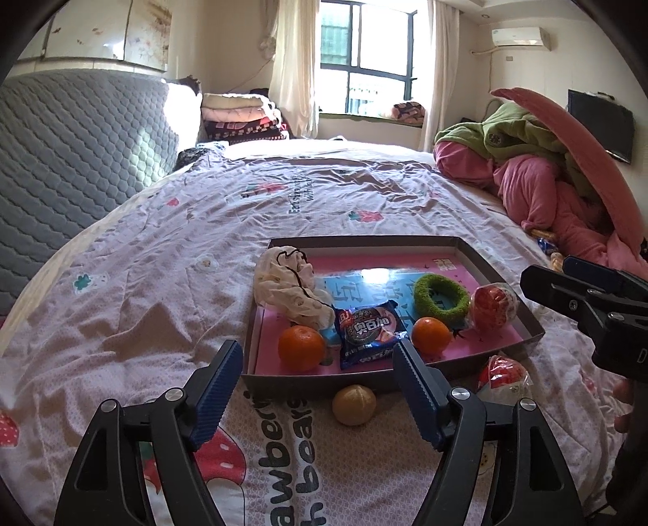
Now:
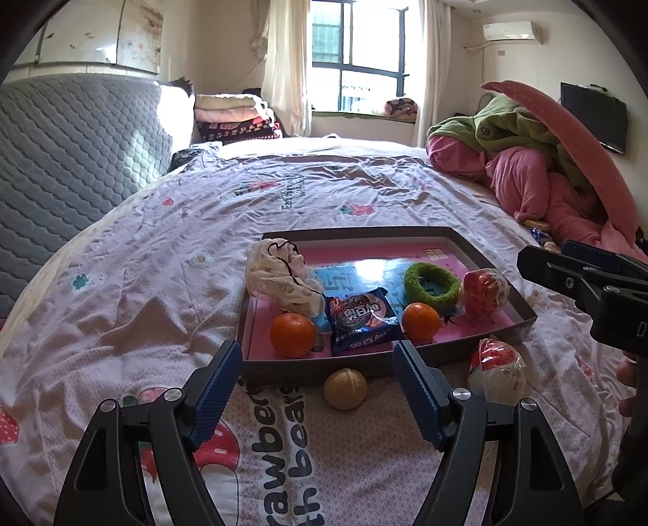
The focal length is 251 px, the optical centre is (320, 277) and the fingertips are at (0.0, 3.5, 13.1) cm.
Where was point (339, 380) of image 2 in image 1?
[348, 397]
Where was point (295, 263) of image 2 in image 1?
[304, 272]
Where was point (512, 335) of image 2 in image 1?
[519, 350]
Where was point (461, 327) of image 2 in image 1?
[469, 342]
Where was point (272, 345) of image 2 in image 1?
[279, 358]
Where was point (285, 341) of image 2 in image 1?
[293, 354]
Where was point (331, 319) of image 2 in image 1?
[340, 332]
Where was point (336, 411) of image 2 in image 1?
[344, 427]
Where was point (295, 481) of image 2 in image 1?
[303, 497]
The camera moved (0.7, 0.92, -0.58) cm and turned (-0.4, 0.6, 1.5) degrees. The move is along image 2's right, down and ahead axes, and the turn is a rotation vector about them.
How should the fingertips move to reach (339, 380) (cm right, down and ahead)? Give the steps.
In image 1: (348, 397)
Lens distortion: too large to triangulate
Depth ~ 16.6 cm
Right of the camera ~ 1.3 cm
Down from the camera ~ 7.2 cm
Offset = (right, down, depth) - fingertips = (1.3, 7.2, 16.6) - (0.0, 3.5, 13.1) = (1.3, 3.7, 3.5) cm
Between the fingers? no
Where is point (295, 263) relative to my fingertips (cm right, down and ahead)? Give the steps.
In image 1: (304, 272)
Lens distortion: small
With the camera's turn undone = (304, 272) rotated by (0.4, -0.6, -1.5) degrees = (301, 271)
Parallax in y = 271 - 263 = 8 px, too small to triangulate
Depth ~ 28.0 cm
Right of the camera = (x - centre x) * depth / focal length = (295 - 320) * 28.0 / 251 = -2.8 cm
Down from the camera = (y - centre y) * depth / focal length = (263 - 277) * 28.0 / 251 = -1.6 cm
Offset = (right, down, depth) - fingertips = (-2.8, -1.6, 28.0) - (0.0, 3.5, 13.1) = (-2.8, -5.1, 14.9) cm
Between the fingers? no
